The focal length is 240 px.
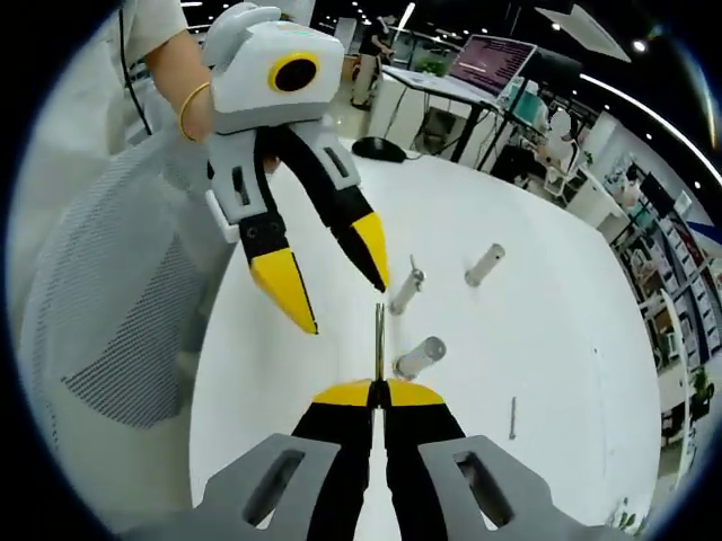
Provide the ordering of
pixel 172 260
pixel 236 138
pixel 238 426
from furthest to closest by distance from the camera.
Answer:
pixel 172 260, pixel 238 426, pixel 236 138

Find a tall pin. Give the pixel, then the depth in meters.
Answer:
(484, 264), 0.267 meters

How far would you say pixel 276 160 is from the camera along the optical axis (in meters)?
0.16

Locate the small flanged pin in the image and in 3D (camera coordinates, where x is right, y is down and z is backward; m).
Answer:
(405, 290), at (0.029, 0.013, -0.215)

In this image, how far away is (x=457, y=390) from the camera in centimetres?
21.1

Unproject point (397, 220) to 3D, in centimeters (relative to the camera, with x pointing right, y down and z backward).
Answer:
(3.5, -7.9, -33.7)

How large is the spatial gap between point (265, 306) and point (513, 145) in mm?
2410

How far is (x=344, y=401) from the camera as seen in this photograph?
84 mm

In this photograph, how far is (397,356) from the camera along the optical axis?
22.1 centimetres

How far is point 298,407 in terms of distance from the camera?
0.567 ft

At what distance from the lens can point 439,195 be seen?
406 millimetres

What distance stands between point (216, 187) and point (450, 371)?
24.9cm

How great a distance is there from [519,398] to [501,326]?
9.7 centimetres

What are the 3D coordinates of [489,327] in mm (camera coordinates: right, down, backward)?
(142, 64, -264)

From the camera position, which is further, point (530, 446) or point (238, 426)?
point (530, 446)

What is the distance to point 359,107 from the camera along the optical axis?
2897mm

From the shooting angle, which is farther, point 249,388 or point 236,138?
point 249,388

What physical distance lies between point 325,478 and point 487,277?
32.5 cm

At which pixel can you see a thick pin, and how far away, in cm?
(419,357), 16.6 cm

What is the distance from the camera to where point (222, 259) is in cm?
24.3

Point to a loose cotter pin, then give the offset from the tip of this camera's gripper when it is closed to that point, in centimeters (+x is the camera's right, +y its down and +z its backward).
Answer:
(512, 418), offset (15.2, 9.9, -7.3)
